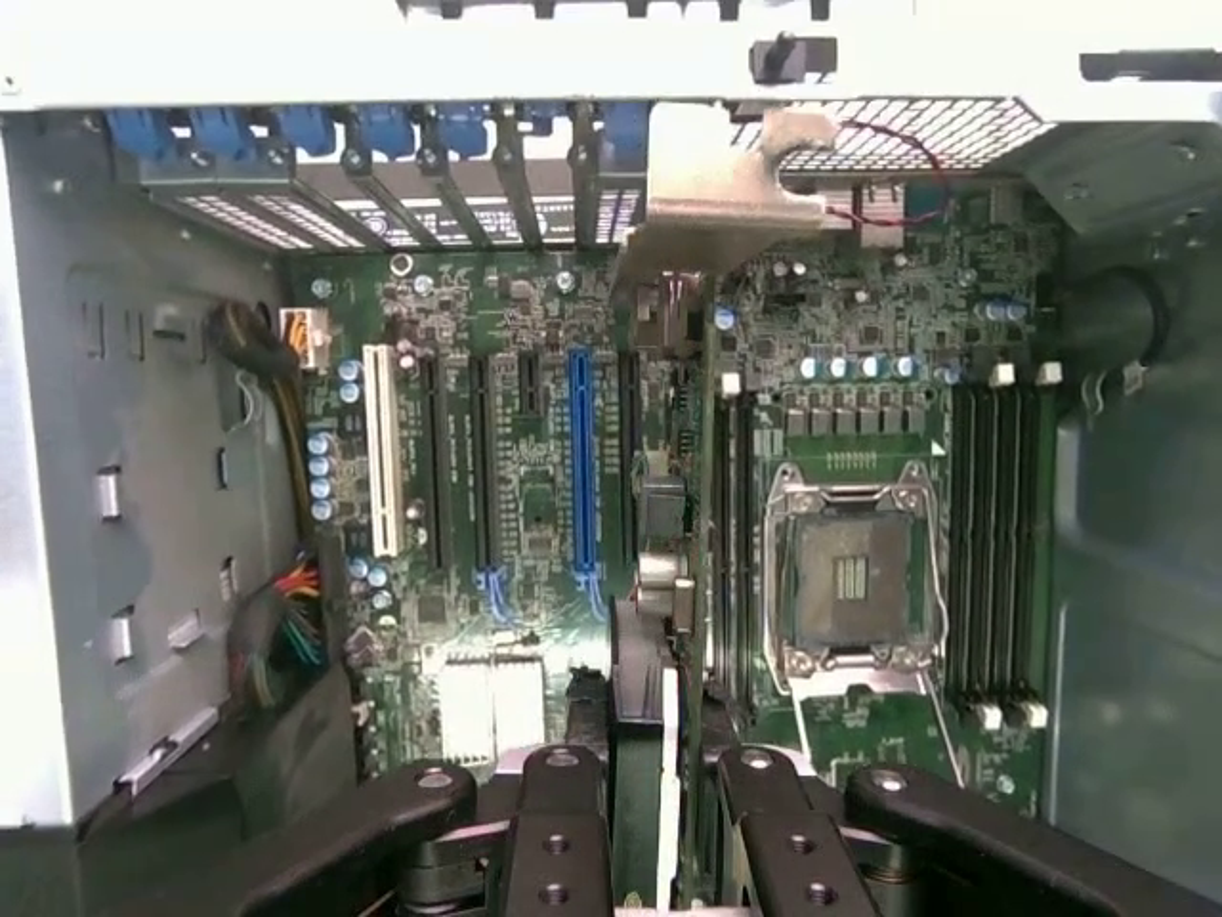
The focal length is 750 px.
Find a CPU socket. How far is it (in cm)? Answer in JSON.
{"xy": [850, 572], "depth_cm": 32.7}
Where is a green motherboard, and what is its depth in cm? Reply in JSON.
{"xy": [489, 409], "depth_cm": 31.0}
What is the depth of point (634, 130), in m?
0.191
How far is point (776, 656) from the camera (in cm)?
32.8
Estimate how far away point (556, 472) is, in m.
0.318
